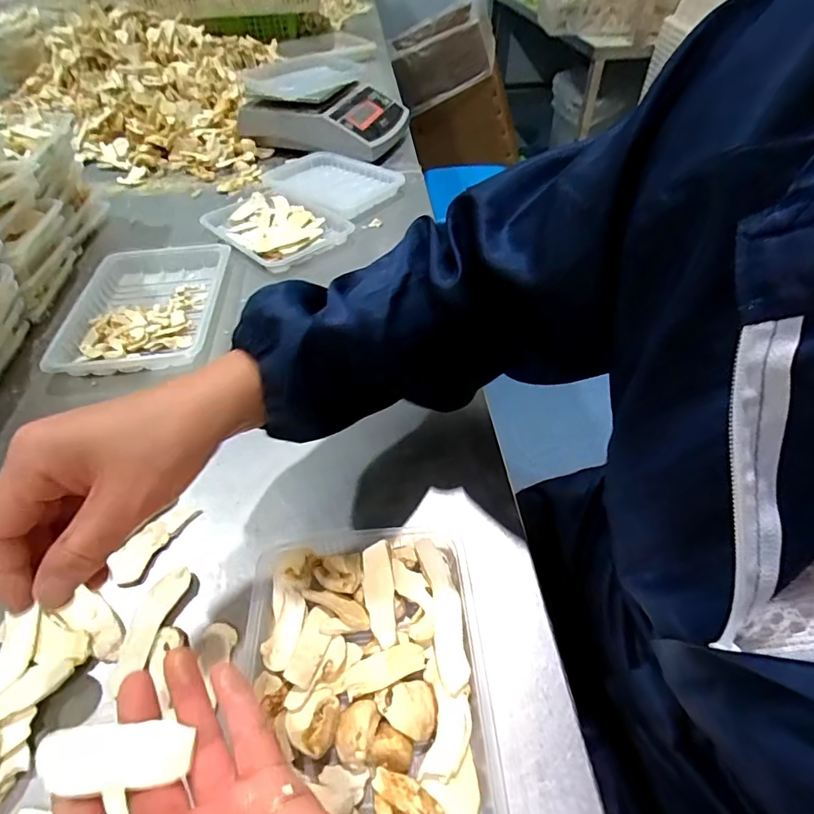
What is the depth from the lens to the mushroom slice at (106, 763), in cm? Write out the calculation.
Edge pixels: (35, 766), (193, 748)
Actual size parallel to the image plane ≈ 6.8 cm
Size in the image = √((193 − 35)² + (766 − 748)²) = 159 px
Focal length ≈ 490 px
Distance from the camera = focal length × actual size ÷ size in the image = 490 × 6.8 ÷ 159 = 21.0 cm
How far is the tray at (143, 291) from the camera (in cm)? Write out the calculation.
Edge pixels: (41, 370), (229, 247)
Actual size parallel to the image plane ≈ 24.1 cm
Size in the image = √((229 − 41)² + (370 − 247)²) = 225 px
Distance from the camera = focal length × actual size ÷ size in the image = 490 × 24.1 ÷ 225 = 52.5 cm
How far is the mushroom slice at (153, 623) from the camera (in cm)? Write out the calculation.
Edge pixels: (183, 567), (110, 697)
Actual size parallel to the image plane ≈ 9.4 cm
Size in the image = √((183 − 110)² + (697 − 567)²) = 149 px
Distance from the camera = focal length × actual size ÷ size in the image = 490 × 9.4 ÷ 149 = 30.9 cm
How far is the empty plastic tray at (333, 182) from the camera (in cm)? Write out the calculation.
Edge pixels: (262, 176), (404, 182)
Actual size parallel to the image plane ≈ 21.4 cm
Size in the image = √((404 − 262)² + (182 − 176)²) = 142 px
Distance from the camera = focal length × actual size ÷ size in the image = 490 × 21.4 ÷ 142 = 73.8 cm
